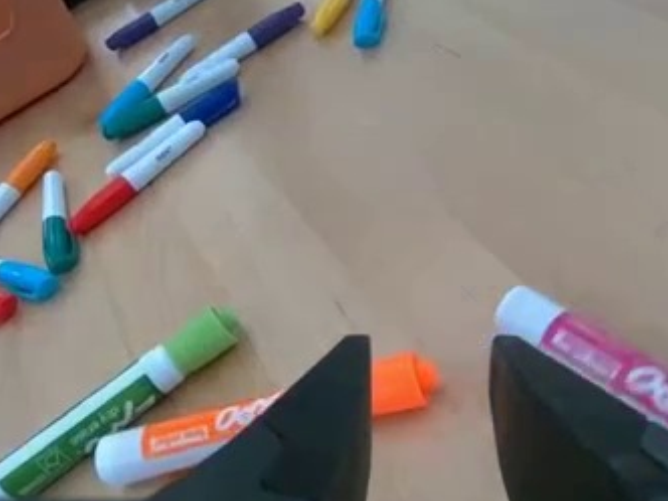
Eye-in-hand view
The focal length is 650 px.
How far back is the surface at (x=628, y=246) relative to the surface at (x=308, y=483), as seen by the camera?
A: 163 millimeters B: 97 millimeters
A
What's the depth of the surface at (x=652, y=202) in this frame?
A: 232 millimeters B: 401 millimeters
A
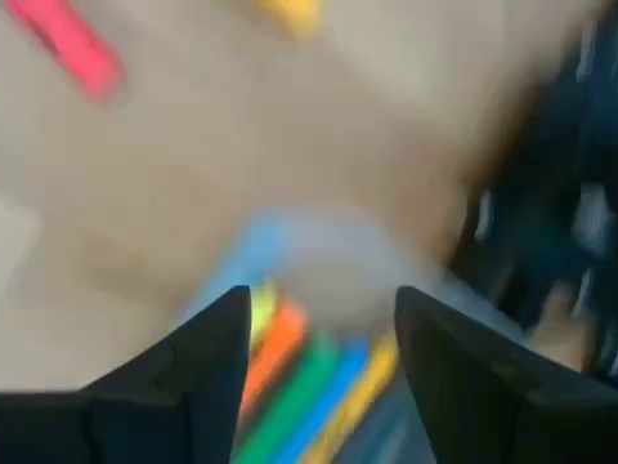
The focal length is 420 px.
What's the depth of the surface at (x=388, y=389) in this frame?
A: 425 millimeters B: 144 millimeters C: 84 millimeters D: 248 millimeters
D
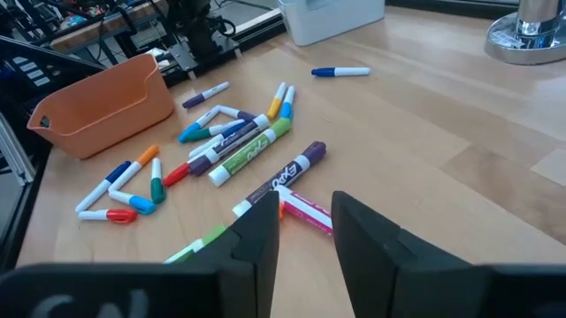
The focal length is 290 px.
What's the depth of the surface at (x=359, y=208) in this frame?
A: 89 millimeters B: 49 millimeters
A
